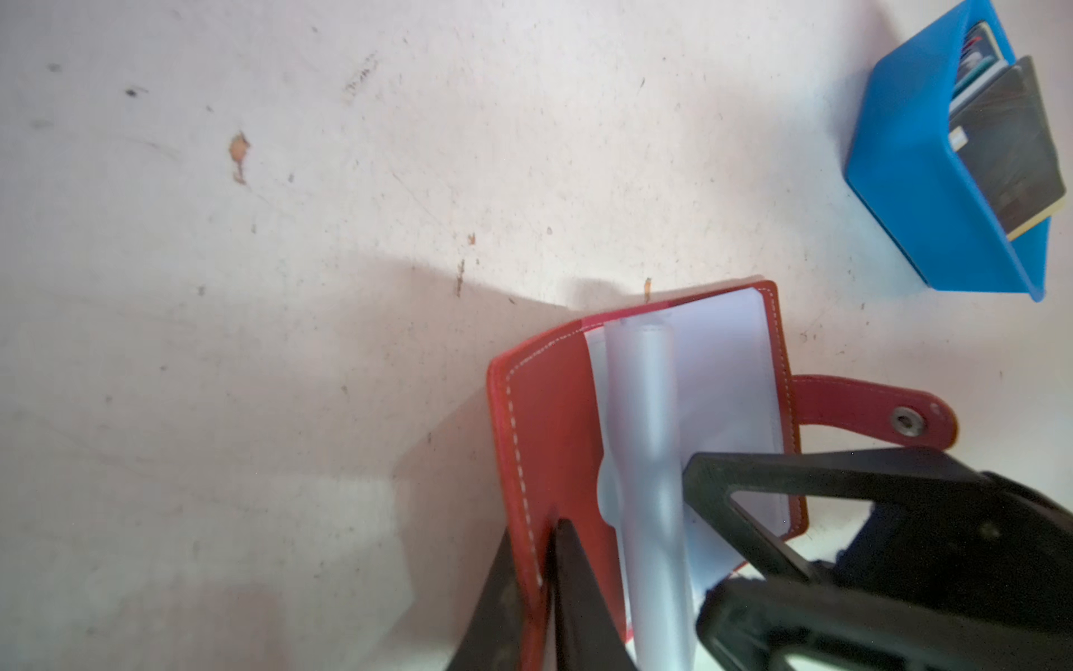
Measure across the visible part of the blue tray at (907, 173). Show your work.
Actual size ~ 13.0 cm
Opposite edges: (913, 37), (967, 290)
Apparent size = sqrt((967 - 913)**2 + (290 - 37)**2) = 259 px
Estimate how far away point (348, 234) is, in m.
0.094
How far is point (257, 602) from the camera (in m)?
0.086
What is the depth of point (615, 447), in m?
0.118
